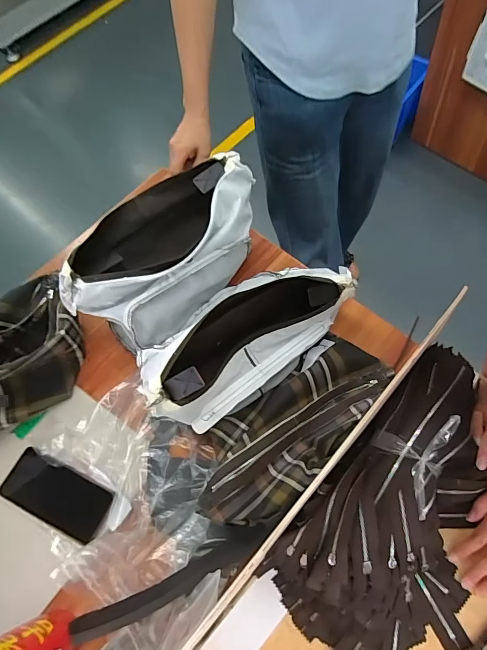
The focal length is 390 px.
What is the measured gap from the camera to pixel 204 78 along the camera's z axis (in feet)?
2.639

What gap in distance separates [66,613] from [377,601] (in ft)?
1.257

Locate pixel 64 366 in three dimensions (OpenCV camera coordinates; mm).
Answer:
(-259, 69, 621)

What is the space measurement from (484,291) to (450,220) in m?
0.356

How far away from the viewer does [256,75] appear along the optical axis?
710 mm

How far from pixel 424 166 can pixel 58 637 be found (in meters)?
1.688

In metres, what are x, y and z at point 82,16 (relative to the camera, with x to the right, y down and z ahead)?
(-0.740, -1.455, 2.182)

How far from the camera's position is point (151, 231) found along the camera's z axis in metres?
0.603

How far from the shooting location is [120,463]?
1.806 ft

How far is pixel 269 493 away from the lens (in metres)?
0.446

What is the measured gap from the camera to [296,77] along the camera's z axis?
0.688 meters

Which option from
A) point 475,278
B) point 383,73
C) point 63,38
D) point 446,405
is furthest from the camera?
point 63,38

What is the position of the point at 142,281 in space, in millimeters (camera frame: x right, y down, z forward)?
(-124, -49, 535)

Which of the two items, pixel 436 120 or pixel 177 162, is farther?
pixel 436 120

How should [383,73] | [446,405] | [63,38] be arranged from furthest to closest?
[63,38] > [383,73] > [446,405]

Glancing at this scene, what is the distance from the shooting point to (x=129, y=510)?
1.725 ft

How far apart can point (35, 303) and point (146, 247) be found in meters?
0.187

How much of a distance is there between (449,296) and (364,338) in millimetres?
1285

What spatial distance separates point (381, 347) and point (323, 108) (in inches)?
17.31

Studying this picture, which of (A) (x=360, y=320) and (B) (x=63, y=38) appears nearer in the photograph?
(A) (x=360, y=320)

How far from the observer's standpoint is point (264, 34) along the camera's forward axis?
66.0 cm

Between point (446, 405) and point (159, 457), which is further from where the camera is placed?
point (159, 457)

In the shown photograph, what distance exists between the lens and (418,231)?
1596mm
